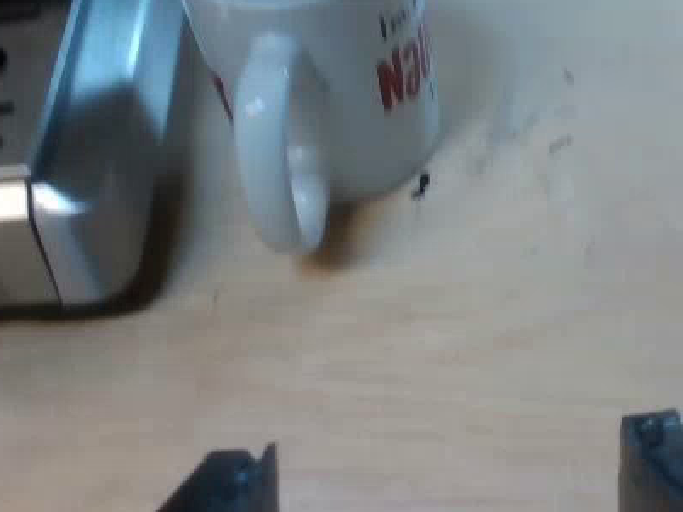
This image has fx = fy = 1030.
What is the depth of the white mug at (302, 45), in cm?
35.0
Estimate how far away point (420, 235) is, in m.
0.383
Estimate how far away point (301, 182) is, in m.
0.370
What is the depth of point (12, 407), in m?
0.358
